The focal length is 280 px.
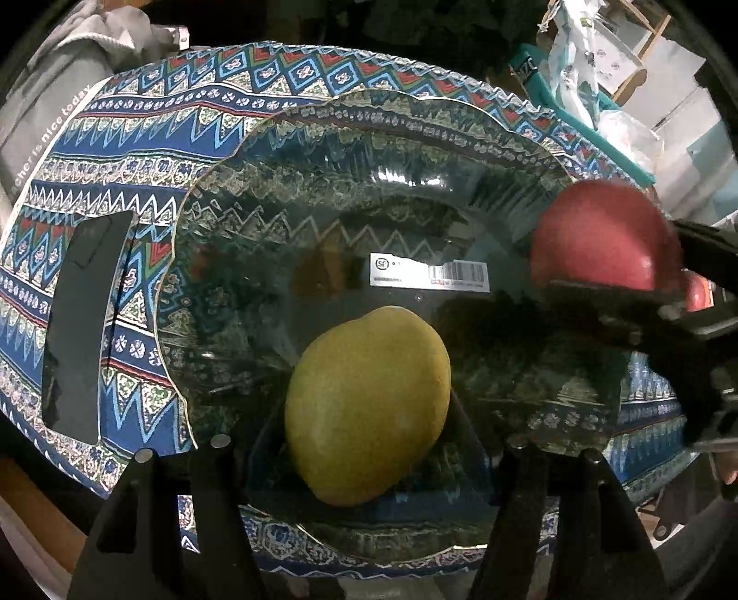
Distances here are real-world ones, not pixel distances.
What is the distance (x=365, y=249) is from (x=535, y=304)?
0.114 metres

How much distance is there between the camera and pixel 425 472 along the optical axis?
0.416 ft

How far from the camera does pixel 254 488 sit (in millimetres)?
64

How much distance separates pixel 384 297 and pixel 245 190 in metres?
0.113

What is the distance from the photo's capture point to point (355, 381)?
0.081 m

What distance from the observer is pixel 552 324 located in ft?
0.508

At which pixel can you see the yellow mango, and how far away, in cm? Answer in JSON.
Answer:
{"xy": [367, 406], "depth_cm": 7.8}

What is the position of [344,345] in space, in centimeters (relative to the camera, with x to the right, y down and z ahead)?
(-0.7, 1.1, 8.9)

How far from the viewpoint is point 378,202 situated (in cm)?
17.1

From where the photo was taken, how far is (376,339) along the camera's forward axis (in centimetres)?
9.1

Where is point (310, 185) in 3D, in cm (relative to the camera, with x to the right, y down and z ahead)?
(-3.7, -8.2, 16.9)

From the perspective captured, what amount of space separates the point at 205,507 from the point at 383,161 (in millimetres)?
208

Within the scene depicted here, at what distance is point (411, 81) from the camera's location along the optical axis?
190 mm

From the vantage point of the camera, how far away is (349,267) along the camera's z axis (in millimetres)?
159

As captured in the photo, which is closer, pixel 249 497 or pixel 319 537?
pixel 249 497

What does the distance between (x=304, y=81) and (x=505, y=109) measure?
19.3 centimetres

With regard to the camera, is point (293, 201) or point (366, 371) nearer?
point (366, 371)

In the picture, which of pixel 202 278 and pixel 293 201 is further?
pixel 293 201
